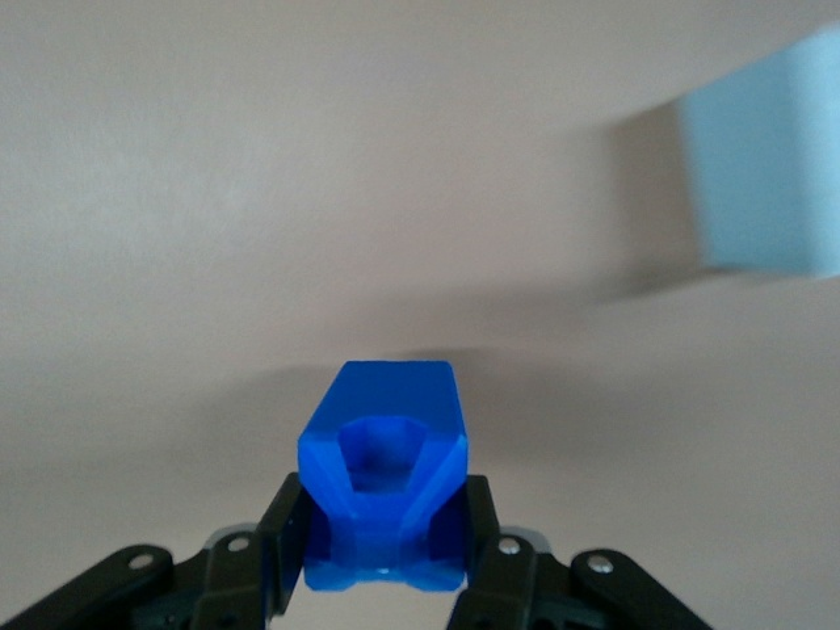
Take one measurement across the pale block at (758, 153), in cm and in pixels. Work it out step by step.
True span ~ 9.2 cm
Edge pixels: (758, 62), (758, 271)
Apparent span = 271 - 62 = 209 px
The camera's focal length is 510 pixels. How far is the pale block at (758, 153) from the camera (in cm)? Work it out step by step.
Distance from the camera = focal length * true span / apparent span = 510 * 9.2 / 209 = 22.4 cm
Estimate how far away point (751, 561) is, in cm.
30.5
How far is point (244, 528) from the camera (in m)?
0.115
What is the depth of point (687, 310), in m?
0.278
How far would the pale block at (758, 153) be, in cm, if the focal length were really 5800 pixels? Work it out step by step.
Distance from the camera = focal length * true span / apparent span = 5800 * 9.2 / 209 = 255.3 cm
